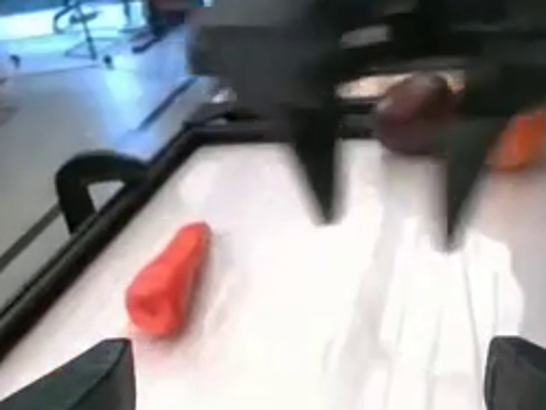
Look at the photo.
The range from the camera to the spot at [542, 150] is 23.0 inches.
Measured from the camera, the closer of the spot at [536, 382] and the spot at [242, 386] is the spot at [536, 382].
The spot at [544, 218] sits 20.5 inches from the camera.
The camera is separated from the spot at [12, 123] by 145.9 inches.
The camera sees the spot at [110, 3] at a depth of 196.0 inches.
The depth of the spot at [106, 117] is 138.9 inches.
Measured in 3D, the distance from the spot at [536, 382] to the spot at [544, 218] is 18.1 inches.
